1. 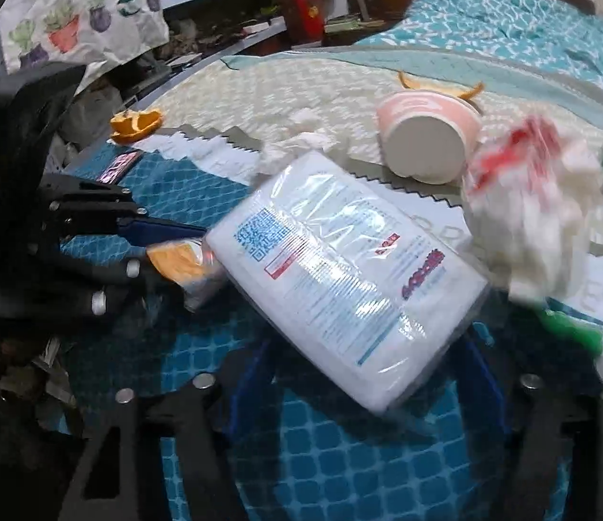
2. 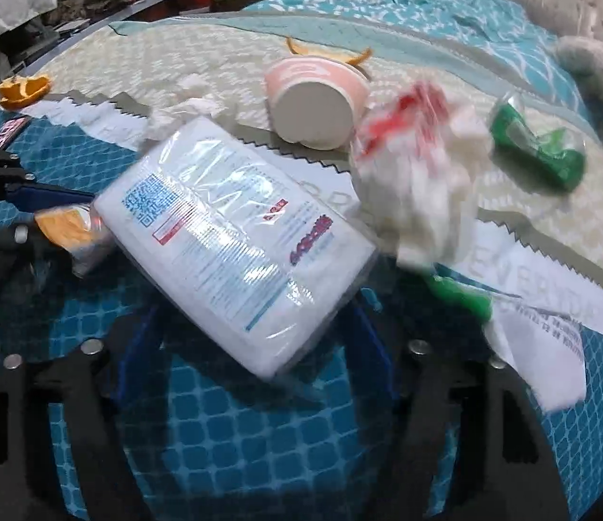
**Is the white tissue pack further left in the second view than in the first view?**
yes

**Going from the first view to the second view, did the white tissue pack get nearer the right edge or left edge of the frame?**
left edge

